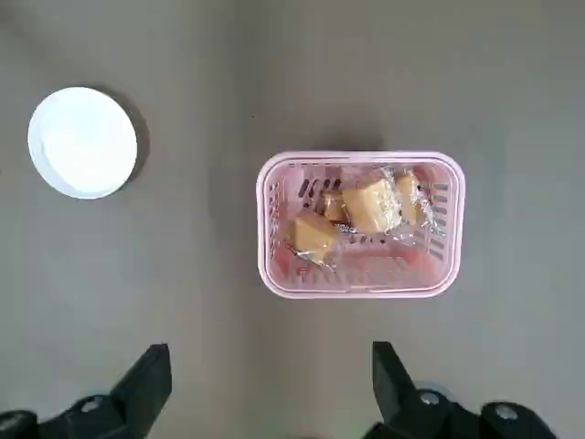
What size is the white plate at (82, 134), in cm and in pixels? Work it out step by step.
Actual size: about 18.4 cm
Edges: (82, 88), (82, 198)
Size in pixels = 198 - 88 = 110 px
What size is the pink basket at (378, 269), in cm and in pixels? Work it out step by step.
Actual size: about 27.5 cm
Edges: (258, 224), (462, 224)
Size in pixels = 462 - 258 = 204 px
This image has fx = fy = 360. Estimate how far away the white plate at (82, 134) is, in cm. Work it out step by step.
Distance = focal length * actual size / size in pixels = 360 * 18.4 / 110 = 60.2 cm
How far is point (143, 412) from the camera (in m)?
0.115
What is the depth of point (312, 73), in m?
0.585
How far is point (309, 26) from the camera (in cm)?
57.2
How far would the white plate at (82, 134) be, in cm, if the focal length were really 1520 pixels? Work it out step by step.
Distance = focal length * actual size / size in pixels = 1520 * 18.4 / 110 = 254.3 cm
